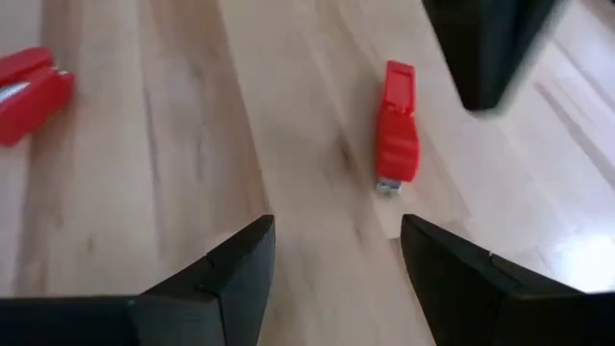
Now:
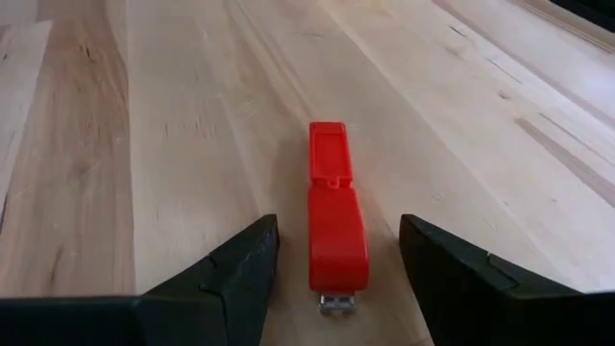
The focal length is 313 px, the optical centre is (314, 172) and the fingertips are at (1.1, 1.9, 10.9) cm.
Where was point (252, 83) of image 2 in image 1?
[329, 28]
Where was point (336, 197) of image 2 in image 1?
[400, 120]
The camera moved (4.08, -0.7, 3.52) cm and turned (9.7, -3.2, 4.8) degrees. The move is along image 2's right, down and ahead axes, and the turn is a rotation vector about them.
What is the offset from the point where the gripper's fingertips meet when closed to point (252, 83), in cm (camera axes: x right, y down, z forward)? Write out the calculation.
Match in image 1: (329, 28)
Lens distortion: small
Without the rotation = (329, 28) rotated by (-9.7, 3.2, -4.8) degrees = (336, 86)
Shift in x = 336 − 252 = 84 px
Pixels from centre = 336 − 314 = 22 px
Depth = (focal length × move right − pixels from centre × move ahead) / shift = (313 × 4.08 − 22 × 3.52) / 84 = (1277.04 − 77.44) / 84 = 1199.6 / 84 = 14.3 cm
Right of the camera = (x − centre x) × depth / focal length = (252 − 314) × 14.3 / 313 = -2.8 cm
Down from the camera = (y − centre y) × depth / focal length = (83 − 172) × 14.3 / 313 = -4.1 cm
From the fingertips = (right, down, depth) − fingertips = (-2.8, -4.1, 14.3) − (1.1, 1.9, 10.9) = (-3.9, -6.0, 3.4) cm
Between the fingers? no
